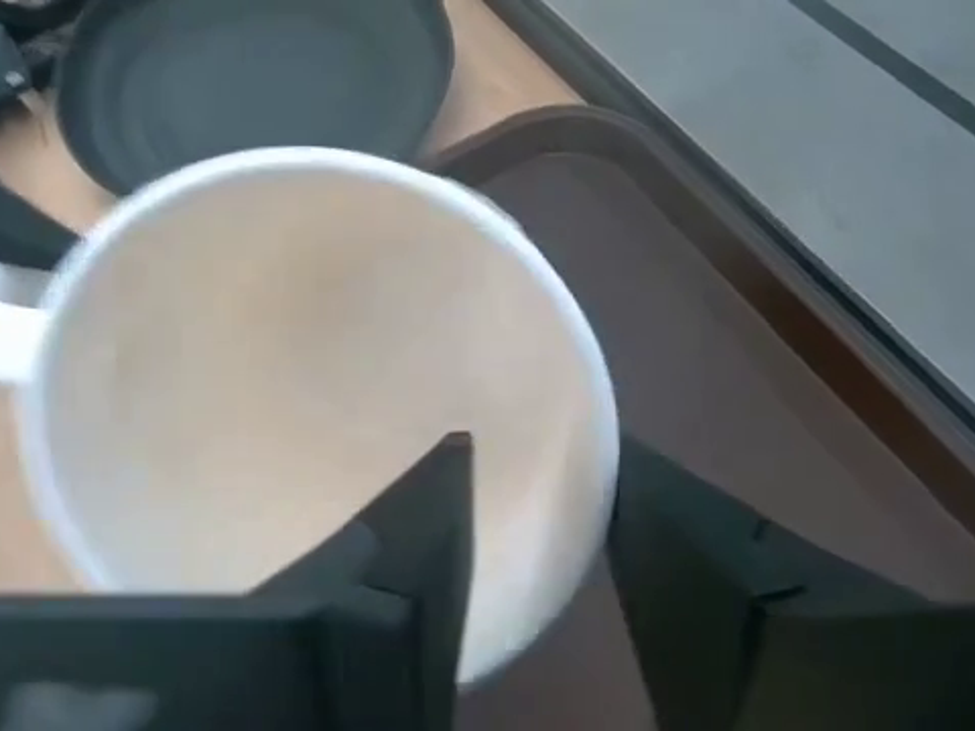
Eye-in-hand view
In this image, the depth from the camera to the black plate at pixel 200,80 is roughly 45 centimeters.
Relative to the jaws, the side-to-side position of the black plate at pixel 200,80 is 20 centimeters to the left.
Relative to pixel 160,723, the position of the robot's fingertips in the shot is higher.
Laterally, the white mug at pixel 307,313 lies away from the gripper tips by 4 centimeters to the left.
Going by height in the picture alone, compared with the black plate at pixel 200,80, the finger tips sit lower.
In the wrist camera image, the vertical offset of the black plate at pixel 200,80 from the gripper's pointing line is 8 centimeters up.
